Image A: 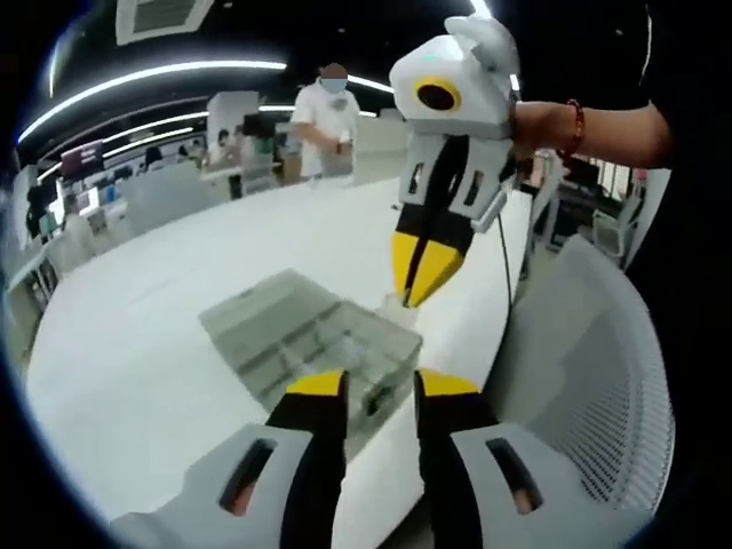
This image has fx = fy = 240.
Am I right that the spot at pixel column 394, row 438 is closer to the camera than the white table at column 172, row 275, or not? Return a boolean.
true
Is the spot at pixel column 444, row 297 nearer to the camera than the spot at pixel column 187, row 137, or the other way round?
The spot at pixel column 444, row 297, I think.
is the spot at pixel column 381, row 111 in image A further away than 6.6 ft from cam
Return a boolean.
true
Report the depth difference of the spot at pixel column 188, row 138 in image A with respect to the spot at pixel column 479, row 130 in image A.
The spot at pixel column 188, row 138 in image A is 10.2 ft farther back.
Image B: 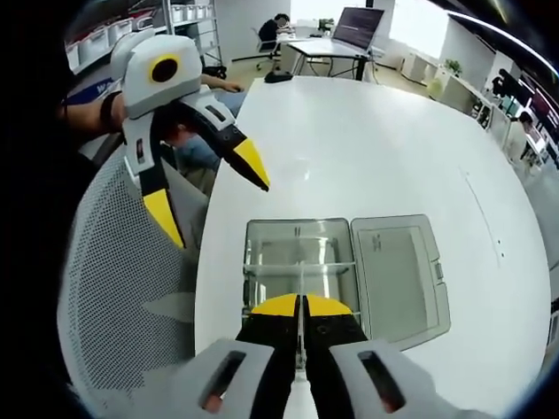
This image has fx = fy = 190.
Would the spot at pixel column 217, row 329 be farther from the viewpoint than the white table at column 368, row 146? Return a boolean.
false
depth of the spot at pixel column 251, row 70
Maybe 9.5 ft.
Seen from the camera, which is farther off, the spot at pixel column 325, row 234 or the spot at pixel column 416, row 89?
The spot at pixel column 416, row 89.
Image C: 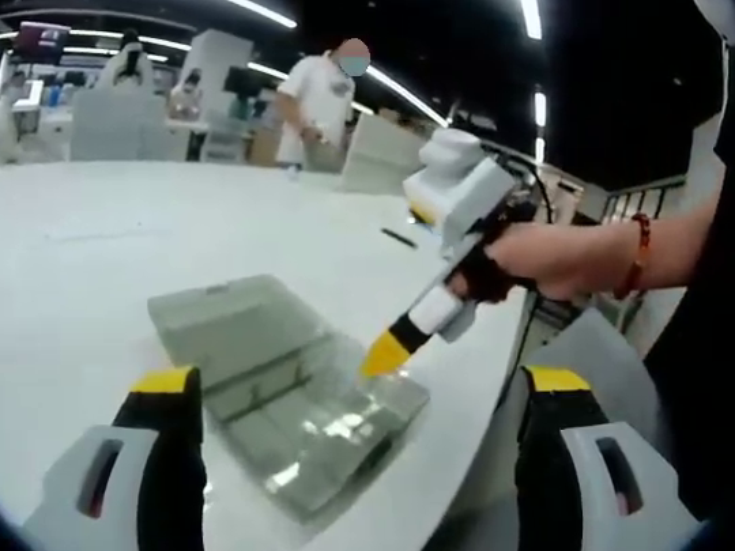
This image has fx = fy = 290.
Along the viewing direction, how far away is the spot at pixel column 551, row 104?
It's roughly 9.8 ft from the lens.
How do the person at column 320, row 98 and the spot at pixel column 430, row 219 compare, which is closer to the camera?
Should be the spot at pixel column 430, row 219.
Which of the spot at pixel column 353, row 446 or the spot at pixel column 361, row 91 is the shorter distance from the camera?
That would be the spot at pixel column 353, row 446.
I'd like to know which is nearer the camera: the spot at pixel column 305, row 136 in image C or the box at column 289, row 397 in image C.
The box at column 289, row 397 in image C sits closer.
